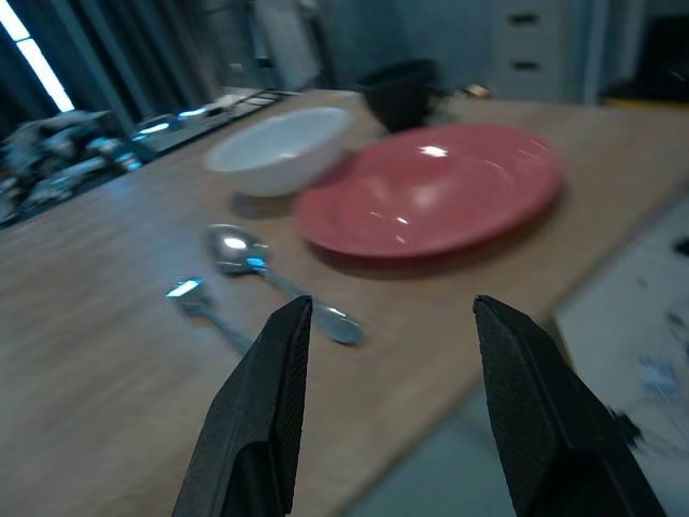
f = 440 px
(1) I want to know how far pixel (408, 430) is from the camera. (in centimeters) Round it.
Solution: Approximately 26 centimeters
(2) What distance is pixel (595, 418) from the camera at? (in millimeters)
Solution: Approximately 68 millimeters
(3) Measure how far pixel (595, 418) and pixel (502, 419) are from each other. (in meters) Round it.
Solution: Approximately 0.02 meters
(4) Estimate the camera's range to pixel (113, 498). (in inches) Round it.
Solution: Approximately 11 inches
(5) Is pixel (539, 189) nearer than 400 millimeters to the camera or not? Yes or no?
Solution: Yes
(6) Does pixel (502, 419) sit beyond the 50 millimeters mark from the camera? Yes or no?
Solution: Yes
